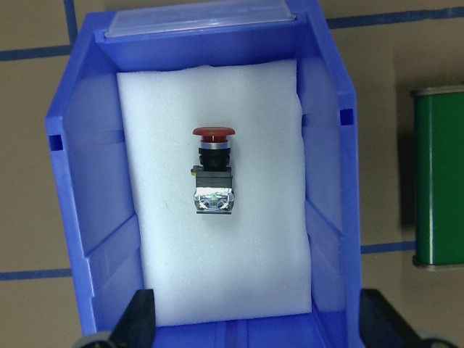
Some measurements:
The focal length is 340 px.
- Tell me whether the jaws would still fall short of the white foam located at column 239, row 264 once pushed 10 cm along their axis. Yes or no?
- Yes
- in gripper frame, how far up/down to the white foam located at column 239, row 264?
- 5.5 cm down
